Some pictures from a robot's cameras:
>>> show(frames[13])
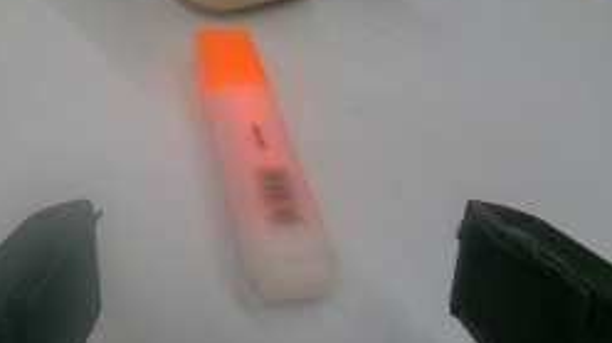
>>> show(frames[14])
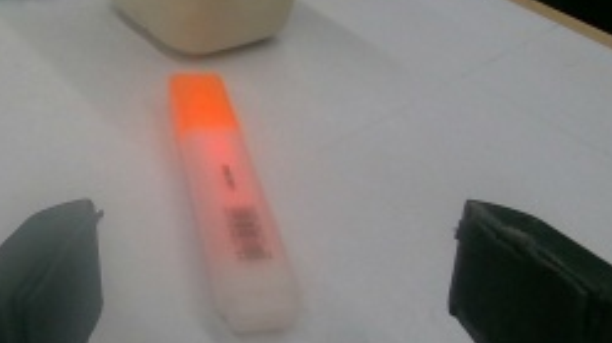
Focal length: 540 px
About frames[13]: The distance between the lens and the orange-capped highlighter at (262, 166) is 6.4 in.
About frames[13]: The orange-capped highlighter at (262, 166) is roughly 0.9 in across.
